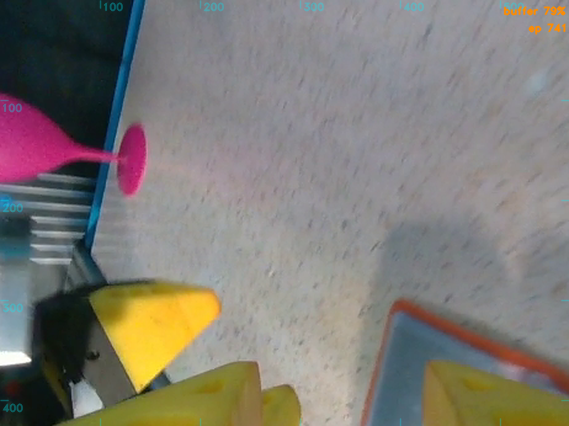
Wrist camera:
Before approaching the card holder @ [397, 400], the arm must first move 1.0 in right and 3.9 in down.
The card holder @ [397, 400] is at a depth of 8.4 in.
